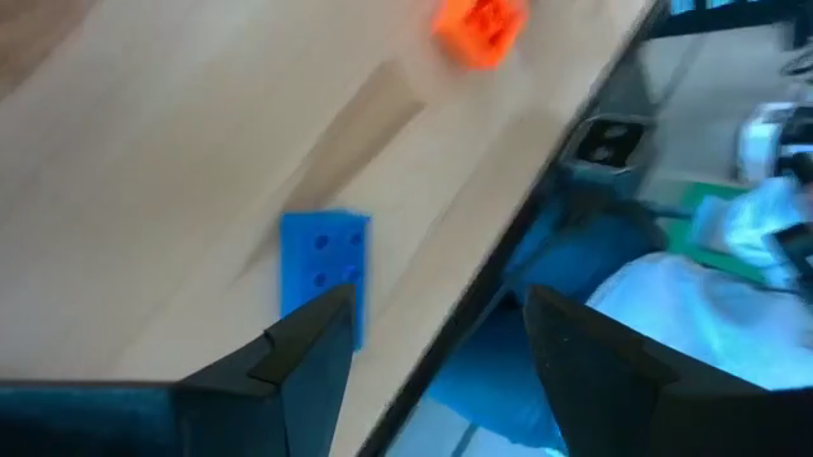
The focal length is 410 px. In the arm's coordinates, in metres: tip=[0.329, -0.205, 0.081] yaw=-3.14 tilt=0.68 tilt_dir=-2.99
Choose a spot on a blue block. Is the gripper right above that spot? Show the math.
Blue block: at (323, 265)
Spot straight below the gripper: (327, 247)
Offset right in the picture ~ -0.002 m
Offset up in the picture ~ -0.007 m
Picture right, in the arm's axes = (cos(yaw), sin(yaw)) = (cos(-3.14), sin(-3.14)) = (-1.000, -0.002)
Picture up, in the arm's axes = (-sin(yaw), cos(yaw)) = (0.002, -1.000)
Move = offset right * picture right + offset up * picture up = -0.002 * (-1.000, -0.002) + (-0.007) * (0.002, -1.000) = (0.002, 0.007) m
New position = tip + move = (0.329, -0.205) + (0.002, 0.007) = (0.331, -0.198) m
Length of the move = sqrt(0.002**2 + 0.007**2) = 0.007 m
Lined up (within 0.02 m)? 0.007 < 0.02, so yes
